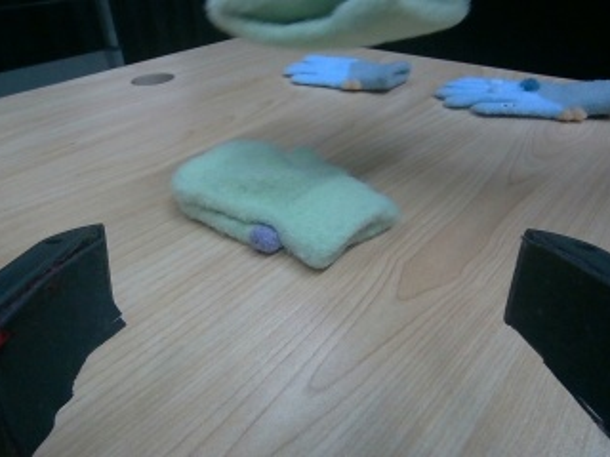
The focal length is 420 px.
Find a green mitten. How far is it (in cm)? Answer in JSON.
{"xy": [269, 195], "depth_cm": 21.7}
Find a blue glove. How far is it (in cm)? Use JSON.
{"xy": [345, 73], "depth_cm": 41.8}
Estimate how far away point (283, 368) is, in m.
0.15
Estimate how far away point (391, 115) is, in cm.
34.8
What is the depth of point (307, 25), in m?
0.18
